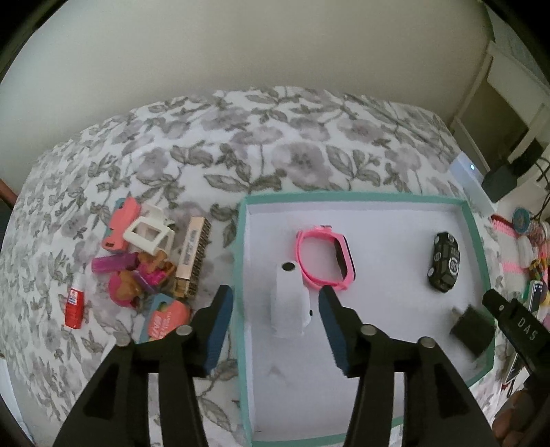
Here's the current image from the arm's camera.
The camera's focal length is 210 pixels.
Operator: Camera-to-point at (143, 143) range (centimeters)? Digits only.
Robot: 28
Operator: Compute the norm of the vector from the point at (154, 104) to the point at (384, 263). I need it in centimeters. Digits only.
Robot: 50
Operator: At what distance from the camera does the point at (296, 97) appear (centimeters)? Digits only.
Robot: 31
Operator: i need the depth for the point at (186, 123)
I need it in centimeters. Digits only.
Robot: 29
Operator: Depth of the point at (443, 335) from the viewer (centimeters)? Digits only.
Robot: 16
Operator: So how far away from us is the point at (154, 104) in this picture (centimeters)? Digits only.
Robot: 33
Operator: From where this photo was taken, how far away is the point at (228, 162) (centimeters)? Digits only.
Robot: 25
